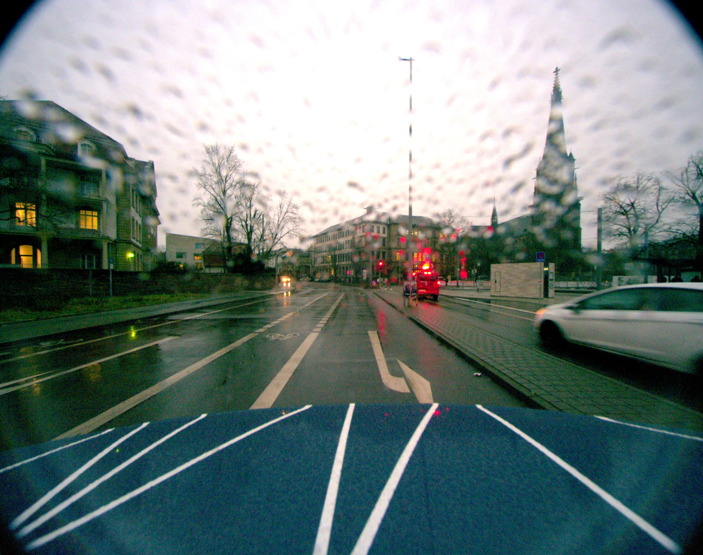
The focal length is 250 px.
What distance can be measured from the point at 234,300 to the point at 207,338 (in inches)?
492

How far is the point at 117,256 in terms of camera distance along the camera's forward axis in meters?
30.8

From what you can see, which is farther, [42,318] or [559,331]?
[42,318]

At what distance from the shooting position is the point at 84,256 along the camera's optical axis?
97.2ft

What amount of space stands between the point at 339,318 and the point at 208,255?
206 feet

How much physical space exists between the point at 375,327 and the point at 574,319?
201 inches

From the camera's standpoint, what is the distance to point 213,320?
10746 millimetres

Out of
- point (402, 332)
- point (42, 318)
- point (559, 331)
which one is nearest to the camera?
point (559, 331)

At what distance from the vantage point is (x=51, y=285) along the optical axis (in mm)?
19285

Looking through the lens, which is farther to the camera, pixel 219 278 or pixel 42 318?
pixel 219 278

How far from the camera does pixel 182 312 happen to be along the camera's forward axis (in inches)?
505

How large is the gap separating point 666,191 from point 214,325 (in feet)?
220

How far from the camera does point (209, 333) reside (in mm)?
8204

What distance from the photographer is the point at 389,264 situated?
75.5 metres

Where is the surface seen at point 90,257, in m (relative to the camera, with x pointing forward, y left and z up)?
(29.82, 31.66, 2.72)

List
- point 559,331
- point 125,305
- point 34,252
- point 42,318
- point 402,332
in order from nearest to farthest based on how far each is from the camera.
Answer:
1. point 559,331
2. point 402,332
3. point 42,318
4. point 125,305
5. point 34,252

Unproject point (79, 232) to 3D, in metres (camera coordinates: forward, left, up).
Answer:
(28.97, 32.10, 5.60)

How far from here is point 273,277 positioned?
4056 centimetres

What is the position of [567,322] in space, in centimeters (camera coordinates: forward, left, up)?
(499, -434, -85)

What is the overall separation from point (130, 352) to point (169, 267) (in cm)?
2279

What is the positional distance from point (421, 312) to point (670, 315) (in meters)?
7.57

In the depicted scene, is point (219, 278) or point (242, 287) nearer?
point (219, 278)

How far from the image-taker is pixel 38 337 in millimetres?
7417
